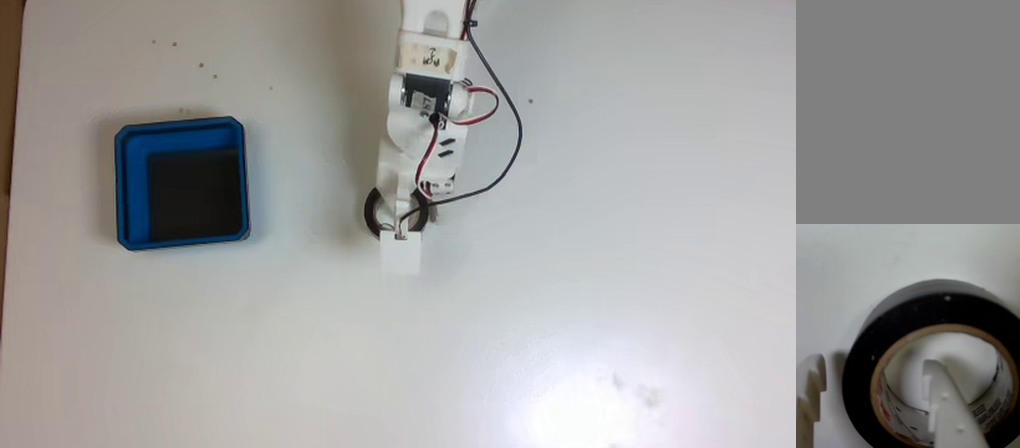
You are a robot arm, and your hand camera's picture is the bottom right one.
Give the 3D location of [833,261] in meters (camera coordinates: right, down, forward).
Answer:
(-0.062, -0.063, 0.093)

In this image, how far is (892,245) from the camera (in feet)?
0.302

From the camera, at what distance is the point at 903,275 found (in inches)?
3.79

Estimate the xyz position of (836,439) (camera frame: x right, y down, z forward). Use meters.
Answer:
(-0.080, 0.116, 0.125)

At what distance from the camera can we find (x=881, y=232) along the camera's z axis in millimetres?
90

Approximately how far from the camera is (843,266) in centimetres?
9.4

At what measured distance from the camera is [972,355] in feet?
0.355

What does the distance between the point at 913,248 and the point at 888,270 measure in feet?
0.085

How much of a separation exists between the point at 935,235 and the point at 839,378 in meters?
0.152

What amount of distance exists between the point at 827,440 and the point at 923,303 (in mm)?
180

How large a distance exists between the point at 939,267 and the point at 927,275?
0.012m

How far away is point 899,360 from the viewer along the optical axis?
10.8cm

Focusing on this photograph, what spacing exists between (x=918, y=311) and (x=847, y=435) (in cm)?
15.5

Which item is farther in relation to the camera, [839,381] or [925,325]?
[839,381]

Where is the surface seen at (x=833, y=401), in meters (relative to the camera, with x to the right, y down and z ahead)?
(-0.078, 0.069, 0.117)

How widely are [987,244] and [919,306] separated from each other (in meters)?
0.079

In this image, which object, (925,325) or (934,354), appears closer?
(925,325)

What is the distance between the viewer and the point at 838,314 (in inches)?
3.97

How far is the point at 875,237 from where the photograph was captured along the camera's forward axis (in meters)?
0.091

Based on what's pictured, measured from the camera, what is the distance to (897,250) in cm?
9.3
